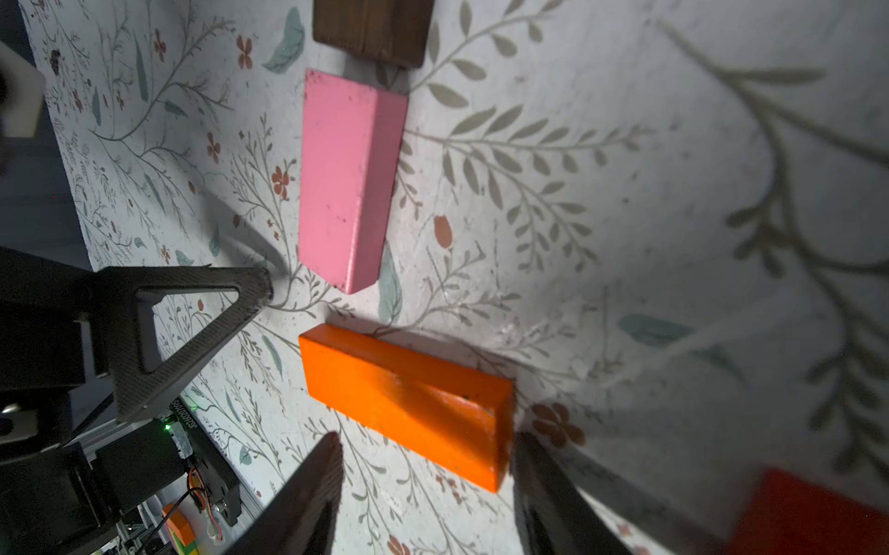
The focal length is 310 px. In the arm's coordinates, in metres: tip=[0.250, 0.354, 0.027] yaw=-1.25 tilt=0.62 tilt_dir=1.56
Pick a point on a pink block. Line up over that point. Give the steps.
Pink block: pixel (353, 116)
Where the gripper would land: (439, 440)
Offset right in the image ≈ -0.026 m
Offset up in the image ≈ 0.090 m
Image right, in the arm's axes = (cos(yaw), sin(yaw)) = (cos(-1.25), sin(-1.25)) = (0.315, -0.949)
Image up, in the arm's axes = (-sin(yaw), cos(yaw)) = (0.949, 0.315)
Move = offset right × image right + offset up × image up = -0.026 × (0.315, -0.949) + 0.090 × (0.949, 0.315) = (0.077, 0.053) m
Goal = tip + move = (0.250, 0.354) + (0.077, 0.053) = (0.327, 0.407) m
Length of the move = √(0.077² + 0.053²) = 0.093 m
Lined up before the move (within 0.02 m)? 0.093 ≥ 0.02, so no
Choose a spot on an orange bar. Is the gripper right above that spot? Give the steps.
Orange bar: pixel (436, 405)
Where the gripper would land: (439, 440)
Offset right in the image ≈ 0.000 m
Offset up in the image ≈ 0.012 m
Image right, in the arm's axes = (cos(yaw), sin(yaw)) = (cos(-1.25), sin(-1.25)) = (0.315, -0.949)
Image up, in the arm's axes = (-sin(yaw), cos(yaw)) = (0.949, 0.315)
Move = offset right × image right + offset up × image up = 0.000 × (0.315, -0.949) + 0.012 × (0.949, 0.315) = (0.011, 0.004) m
Goal = tip + move = (0.250, 0.354) + (0.011, 0.004) = (0.261, 0.358) m
Length of the move = √(0.011² + 0.004²) = 0.012 m
Lined up (within 0.02 m)? 0.012 < 0.02, so yes
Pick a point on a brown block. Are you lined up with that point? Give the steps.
Brown block: pixel (381, 29)
Where the gripper would land: (439, 440)
Offset right in the image ≈ -0.015 m
Offset up in the image ≈ 0.106 m
Image right, in the arm's axes = (cos(yaw), sin(yaw)) = (cos(-1.25), sin(-1.25)) = (0.315, -0.949)
Image up, in the arm's axes = (-sin(yaw), cos(yaw)) = (0.949, 0.315)
Move = offset right × image right + offset up × image up = -0.015 × (0.315, -0.949) + 0.106 × (0.949, 0.315) = (0.096, 0.048) m
Goal = tip + move = (0.250, 0.354) + (0.096, 0.048) = (0.346, 0.402) m
Length of the move = √(0.096² + 0.048²) = 0.107 m
Lined up (within 0.02 m)? 0.107 ≥ 0.02, so no
